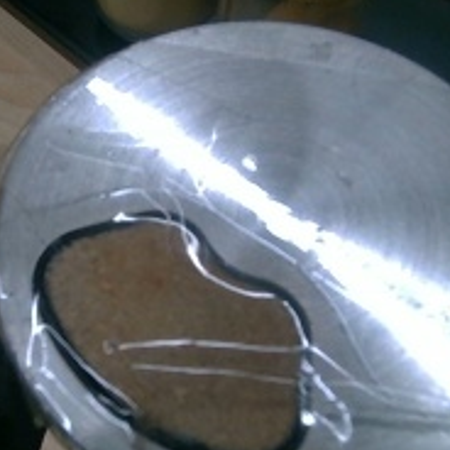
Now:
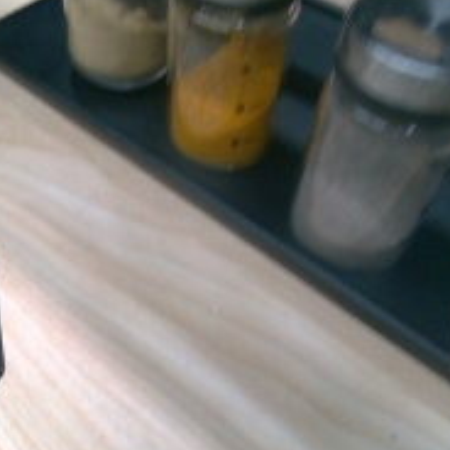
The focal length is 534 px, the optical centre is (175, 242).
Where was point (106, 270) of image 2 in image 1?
hidden
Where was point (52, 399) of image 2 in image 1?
hidden
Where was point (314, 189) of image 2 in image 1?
hidden
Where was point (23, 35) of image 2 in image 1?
out of view
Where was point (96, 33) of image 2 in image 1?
out of view
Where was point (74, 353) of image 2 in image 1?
hidden
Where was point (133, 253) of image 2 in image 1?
hidden
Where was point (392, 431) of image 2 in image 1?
out of view
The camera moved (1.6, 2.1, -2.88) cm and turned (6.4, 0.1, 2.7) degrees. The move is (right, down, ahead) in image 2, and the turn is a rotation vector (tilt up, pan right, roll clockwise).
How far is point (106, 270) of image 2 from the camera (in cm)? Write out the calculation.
In image 1: hidden, so can't triangulate
Depth by eye ~ 25.4 cm
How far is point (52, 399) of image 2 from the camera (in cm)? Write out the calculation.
In image 1: hidden, so can't triangulate
Depth by eye ~ 20.8 cm
